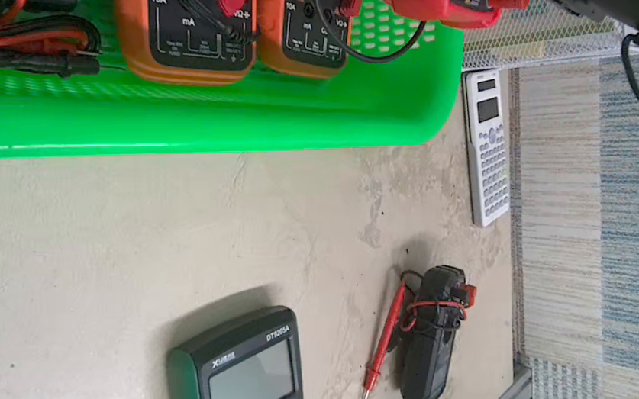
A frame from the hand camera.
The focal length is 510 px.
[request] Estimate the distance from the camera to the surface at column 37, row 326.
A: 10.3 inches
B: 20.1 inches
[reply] A
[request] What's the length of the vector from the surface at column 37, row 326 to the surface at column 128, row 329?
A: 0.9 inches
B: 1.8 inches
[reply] B
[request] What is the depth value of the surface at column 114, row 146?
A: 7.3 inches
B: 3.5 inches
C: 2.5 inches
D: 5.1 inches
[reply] A
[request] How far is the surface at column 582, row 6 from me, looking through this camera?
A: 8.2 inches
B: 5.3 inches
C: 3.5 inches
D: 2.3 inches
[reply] A
